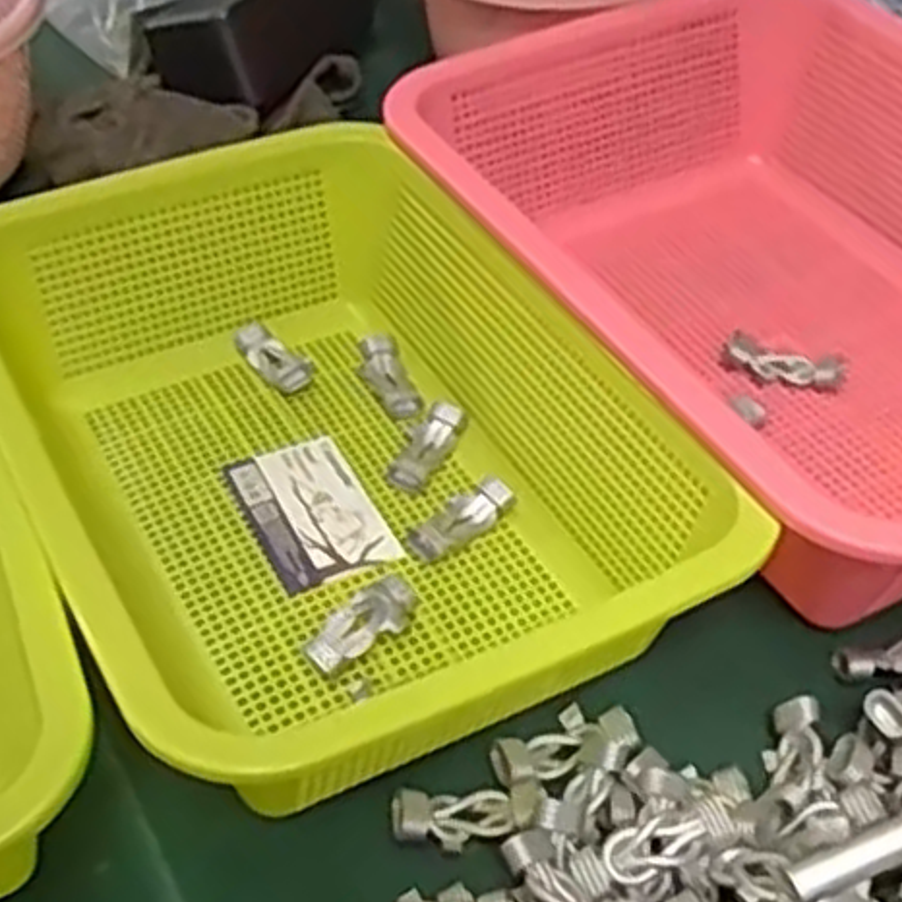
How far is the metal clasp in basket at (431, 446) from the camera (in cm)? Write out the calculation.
Endpoints: (457, 405), (397, 489)
True size ≈ 3.9 cm
Size in the image = √((457 - 397)² + (489 - 405)²) = 103 px
Focal length ≈ 1260 px
Depth = focal length · true size / size in the image = 1260 · 3.9 / 103 = 47.7 cm
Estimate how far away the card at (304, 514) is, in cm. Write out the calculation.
Endpoints: (275, 450), (347, 574)
True size ≈ 5.2 cm
Size in the image = √((347 - 275)² + (574 - 450)²) = 143 px
Depth = focal length · true size / size in the image = 1260 · 5.2 / 143 = 45.8 cm
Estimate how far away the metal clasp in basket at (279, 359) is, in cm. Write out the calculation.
Endpoints: (236, 331), (307, 387)
True size ≈ 3.6 cm
Size in the image = √((307 - 236)² + (387 - 331)²) = 90 px
Depth = focal length · true size / size in the image = 1260 · 3.6 / 90 = 50.4 cm
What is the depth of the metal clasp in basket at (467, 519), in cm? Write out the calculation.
Endpoints: (410, 552), (511, 489)
True size ≈ 4.2 cm
Size in the image = √((511 - 410)² + (552 - 489)²) = 119 px
Depth = focal length · true size / size in the image = 1260 · 4.2 / 119 = 44.5 cm
